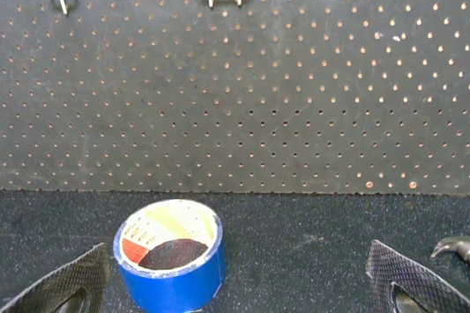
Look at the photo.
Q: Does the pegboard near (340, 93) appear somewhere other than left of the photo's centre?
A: Yes.
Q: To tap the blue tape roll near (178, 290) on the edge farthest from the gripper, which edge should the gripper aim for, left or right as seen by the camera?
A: Left.
